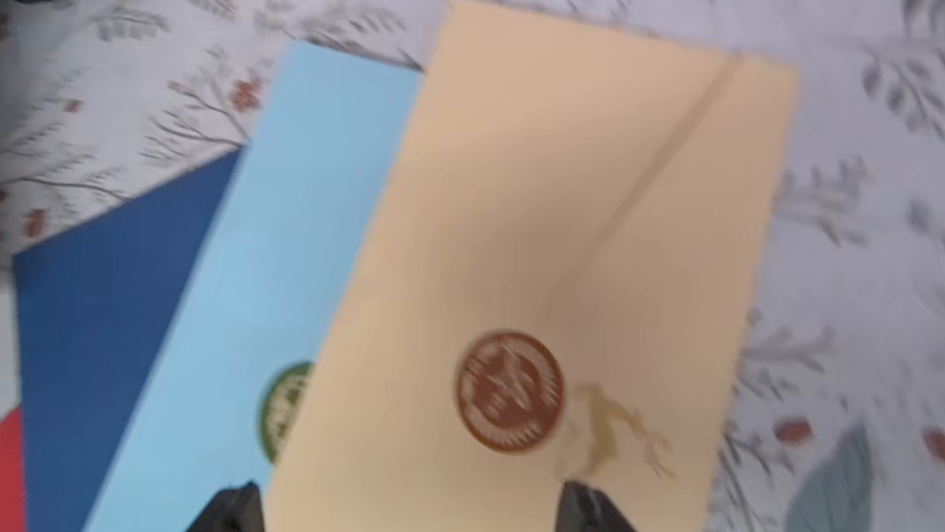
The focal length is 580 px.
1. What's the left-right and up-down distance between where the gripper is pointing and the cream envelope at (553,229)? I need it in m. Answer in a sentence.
It needs 0.043 m right and 0.001 m up.
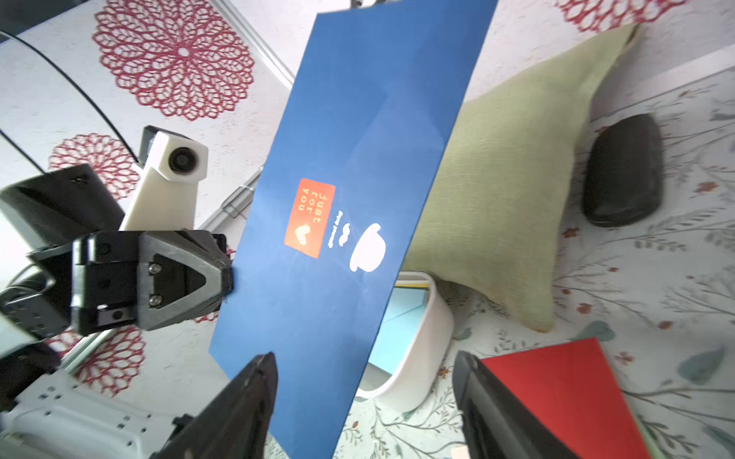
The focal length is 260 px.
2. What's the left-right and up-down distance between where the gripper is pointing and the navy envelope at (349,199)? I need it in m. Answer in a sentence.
It needs 0.009 m left and 0.040 m up.
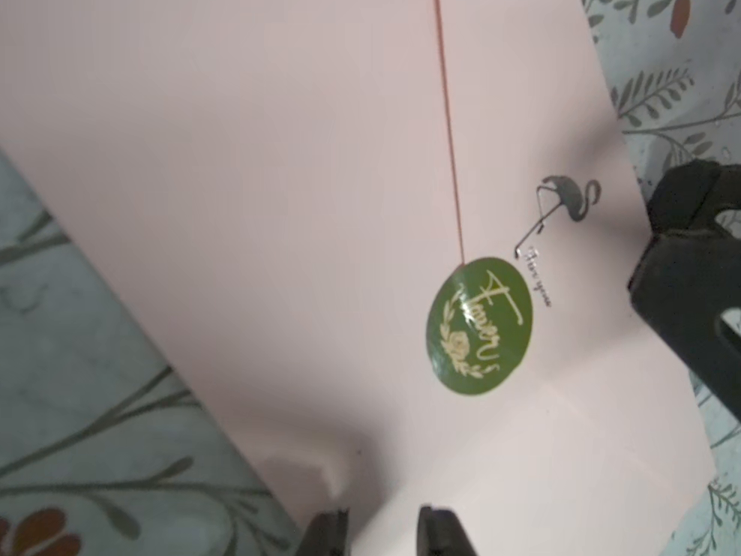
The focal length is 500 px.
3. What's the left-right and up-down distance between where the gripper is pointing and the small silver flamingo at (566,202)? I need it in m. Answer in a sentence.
It needs 0.038 m right and 0.046 m up.
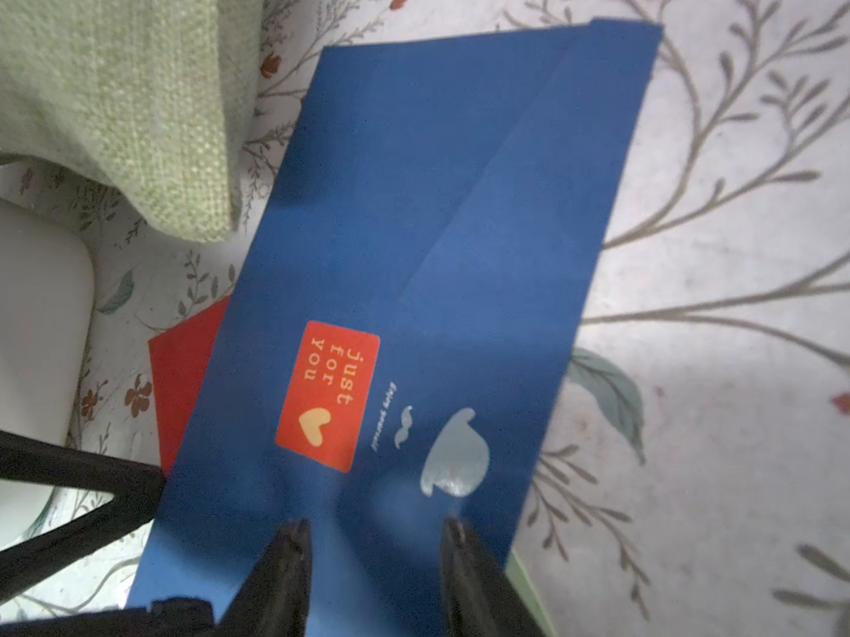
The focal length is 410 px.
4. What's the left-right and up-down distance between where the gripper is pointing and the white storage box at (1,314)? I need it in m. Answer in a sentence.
It needs 0.144 m left and 0.020 m up.
